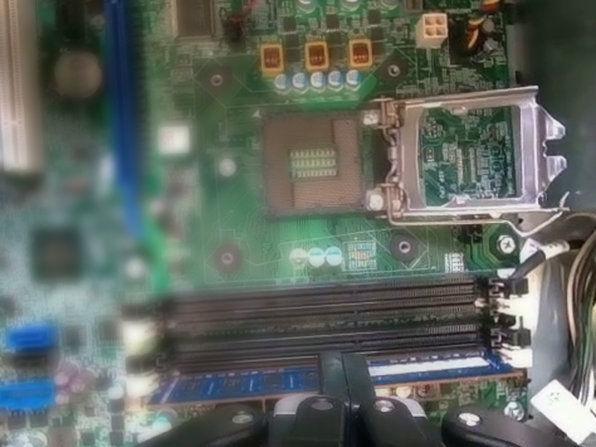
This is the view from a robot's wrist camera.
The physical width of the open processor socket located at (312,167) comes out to 4.0 cm.
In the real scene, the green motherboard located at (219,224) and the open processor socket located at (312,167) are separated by 4.6 cm, point to point.
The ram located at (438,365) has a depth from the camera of 19.3 cm.
